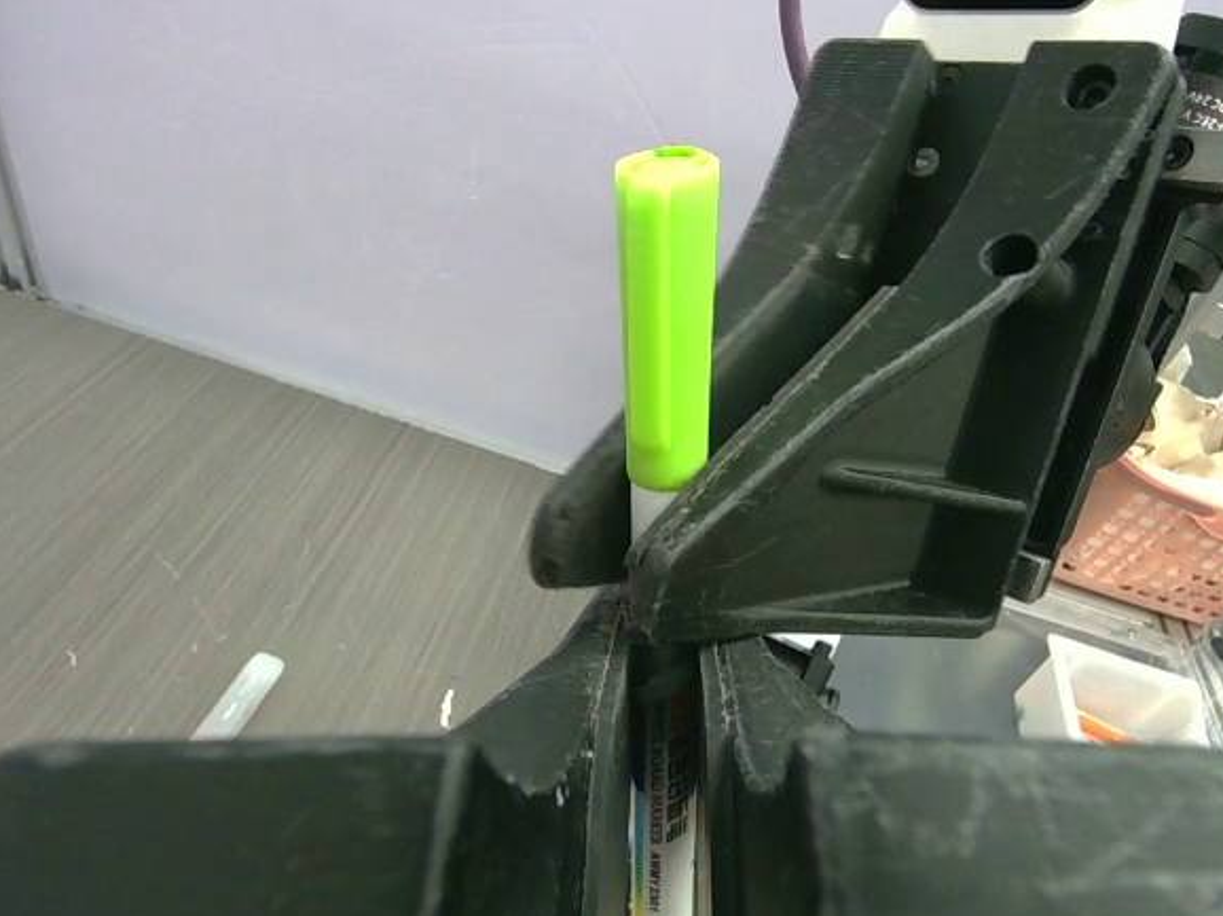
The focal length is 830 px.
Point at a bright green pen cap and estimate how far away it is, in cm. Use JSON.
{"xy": [667, 185], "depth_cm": 9.2}
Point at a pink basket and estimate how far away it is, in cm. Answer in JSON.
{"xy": [1152, 546], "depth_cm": 83.6}
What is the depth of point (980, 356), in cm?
14.5
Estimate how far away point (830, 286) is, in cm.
14.6
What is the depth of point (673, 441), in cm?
10.9
